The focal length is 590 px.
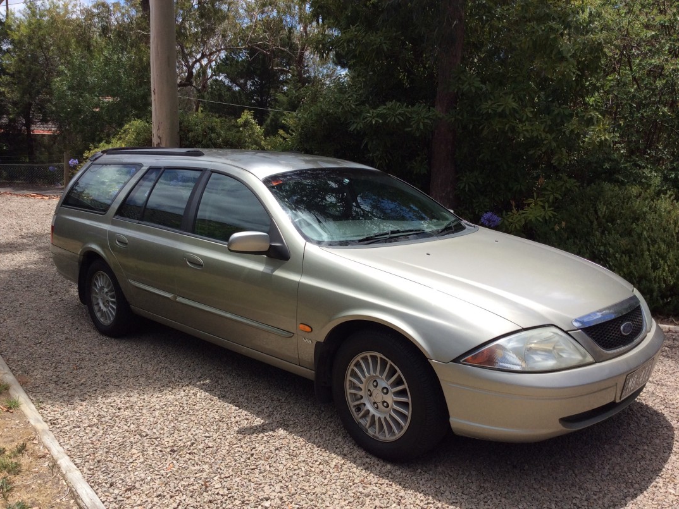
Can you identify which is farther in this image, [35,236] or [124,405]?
[35,236]

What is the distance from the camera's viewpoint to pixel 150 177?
5019 millimetres

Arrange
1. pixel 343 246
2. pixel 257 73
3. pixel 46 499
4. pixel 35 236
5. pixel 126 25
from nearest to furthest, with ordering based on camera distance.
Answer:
pixel 46 499, pixel 343 246, pixel 35 236, pixel 126 25, pixel 257 73

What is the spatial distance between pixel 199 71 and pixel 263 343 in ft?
101

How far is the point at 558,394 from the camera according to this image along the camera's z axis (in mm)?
2833

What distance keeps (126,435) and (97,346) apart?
73.4 inches

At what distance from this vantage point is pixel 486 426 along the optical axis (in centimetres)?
295

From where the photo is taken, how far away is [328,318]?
346 cm

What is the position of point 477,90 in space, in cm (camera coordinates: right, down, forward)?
(171, -204, 729)

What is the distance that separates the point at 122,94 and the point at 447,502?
2218cm

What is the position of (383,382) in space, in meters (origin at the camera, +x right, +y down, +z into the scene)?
(0.24, 0.71, 3.26)

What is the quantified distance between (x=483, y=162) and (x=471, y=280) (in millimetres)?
5059

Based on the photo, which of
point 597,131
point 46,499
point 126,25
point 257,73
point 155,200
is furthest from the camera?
point 257,73

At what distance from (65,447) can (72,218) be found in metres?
2.79

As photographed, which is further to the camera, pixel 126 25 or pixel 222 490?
pixel 126 25

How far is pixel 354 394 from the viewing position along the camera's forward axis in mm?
3432

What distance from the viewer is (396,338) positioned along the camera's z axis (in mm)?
3195

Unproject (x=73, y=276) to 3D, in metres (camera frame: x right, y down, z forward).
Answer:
(-2.60, 0.22, 5.73)

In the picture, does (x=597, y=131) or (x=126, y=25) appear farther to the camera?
(x=126, y=25)

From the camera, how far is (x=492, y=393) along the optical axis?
2.87m

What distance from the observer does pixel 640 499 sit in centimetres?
302

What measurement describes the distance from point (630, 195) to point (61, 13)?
1202 inches

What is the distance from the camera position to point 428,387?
305cm
